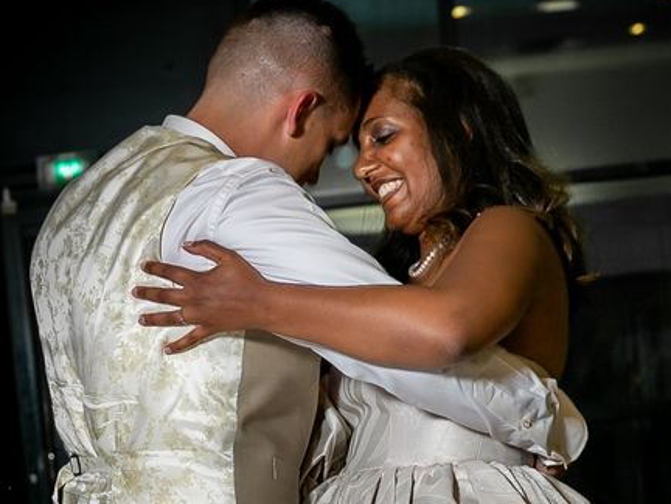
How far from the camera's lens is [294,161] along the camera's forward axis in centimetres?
222

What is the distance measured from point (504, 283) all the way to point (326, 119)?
0.54 metres

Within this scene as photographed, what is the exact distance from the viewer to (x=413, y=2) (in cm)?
456

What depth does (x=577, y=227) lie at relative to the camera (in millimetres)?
2298

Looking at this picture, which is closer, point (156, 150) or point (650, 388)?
point (156, 150)

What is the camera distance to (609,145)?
448cm

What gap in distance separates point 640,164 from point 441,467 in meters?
2.68

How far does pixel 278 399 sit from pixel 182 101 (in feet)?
9.42

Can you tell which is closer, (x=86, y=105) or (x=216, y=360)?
(x=216, y=360)

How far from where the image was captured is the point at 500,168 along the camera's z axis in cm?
232

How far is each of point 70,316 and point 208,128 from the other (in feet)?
1.28

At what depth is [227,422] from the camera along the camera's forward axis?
1.78 m

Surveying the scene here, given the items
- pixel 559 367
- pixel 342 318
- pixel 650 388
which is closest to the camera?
pixel 342 318

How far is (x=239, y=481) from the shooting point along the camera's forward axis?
180 cm

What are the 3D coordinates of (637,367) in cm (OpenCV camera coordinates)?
(100, 38, 445)

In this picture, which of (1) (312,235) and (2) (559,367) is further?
(2) (559,367)

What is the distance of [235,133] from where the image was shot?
2138 millimetres

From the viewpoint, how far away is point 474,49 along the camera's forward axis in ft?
14.8

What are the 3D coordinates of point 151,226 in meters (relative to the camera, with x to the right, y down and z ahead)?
(-0.25, -0.04, 1.87)

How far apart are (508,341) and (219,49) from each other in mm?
673

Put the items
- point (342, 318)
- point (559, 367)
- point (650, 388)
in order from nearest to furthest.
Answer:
point (342, 318), point (559, 367), point (650, 388)

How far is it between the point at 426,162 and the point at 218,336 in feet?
2.23

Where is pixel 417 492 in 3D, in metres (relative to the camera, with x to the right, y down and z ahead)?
(0.12, 0.35, 1.98)
